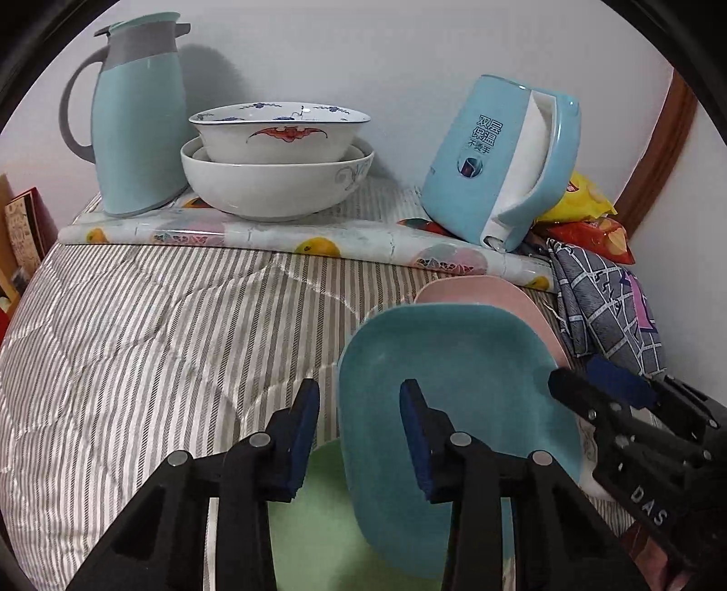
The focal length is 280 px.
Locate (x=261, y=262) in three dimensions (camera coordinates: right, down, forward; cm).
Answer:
(-8.4, -4.6, 22.6)

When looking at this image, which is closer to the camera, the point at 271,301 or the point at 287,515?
the point at 287,515

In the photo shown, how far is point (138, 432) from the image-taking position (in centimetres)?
12.5

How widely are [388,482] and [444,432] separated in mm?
52

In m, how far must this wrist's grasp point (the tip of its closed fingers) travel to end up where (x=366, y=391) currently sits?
0.005

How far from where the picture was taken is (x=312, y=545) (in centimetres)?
11.0

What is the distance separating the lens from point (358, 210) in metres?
0.301

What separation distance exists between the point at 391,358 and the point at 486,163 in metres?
0.222

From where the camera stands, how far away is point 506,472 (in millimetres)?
65

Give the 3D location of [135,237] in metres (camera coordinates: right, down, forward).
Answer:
(-0.215, -0.075, 0.197)

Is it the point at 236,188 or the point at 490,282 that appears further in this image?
the point at 490,282

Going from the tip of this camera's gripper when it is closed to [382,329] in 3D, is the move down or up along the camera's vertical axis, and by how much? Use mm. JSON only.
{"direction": "up", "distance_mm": 28}

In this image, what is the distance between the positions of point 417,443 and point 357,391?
49 mm

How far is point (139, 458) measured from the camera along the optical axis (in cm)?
11.5

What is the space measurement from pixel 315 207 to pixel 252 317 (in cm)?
10.5

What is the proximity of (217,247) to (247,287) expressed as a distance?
0.059 m

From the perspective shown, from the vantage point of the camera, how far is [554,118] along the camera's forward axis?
0.480 ft

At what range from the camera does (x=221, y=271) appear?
0.212 metres

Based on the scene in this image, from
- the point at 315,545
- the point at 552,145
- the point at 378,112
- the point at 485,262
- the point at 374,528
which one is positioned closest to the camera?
the point at 374,528

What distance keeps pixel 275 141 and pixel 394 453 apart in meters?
0.215

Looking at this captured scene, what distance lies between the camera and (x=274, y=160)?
0.182 m

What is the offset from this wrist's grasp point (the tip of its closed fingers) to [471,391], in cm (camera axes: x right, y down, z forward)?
(6.6, 1.0, 1.9)

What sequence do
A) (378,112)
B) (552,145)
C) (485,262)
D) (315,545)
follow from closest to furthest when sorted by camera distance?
(315,545) < (552,145) < (485,262) < (378,112)

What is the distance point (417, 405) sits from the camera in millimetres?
95

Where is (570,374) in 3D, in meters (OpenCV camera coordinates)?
(0.111, 0.031, 0.114)

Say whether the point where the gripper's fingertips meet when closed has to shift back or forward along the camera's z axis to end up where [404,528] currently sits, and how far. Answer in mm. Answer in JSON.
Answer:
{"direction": "back", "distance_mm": 35}
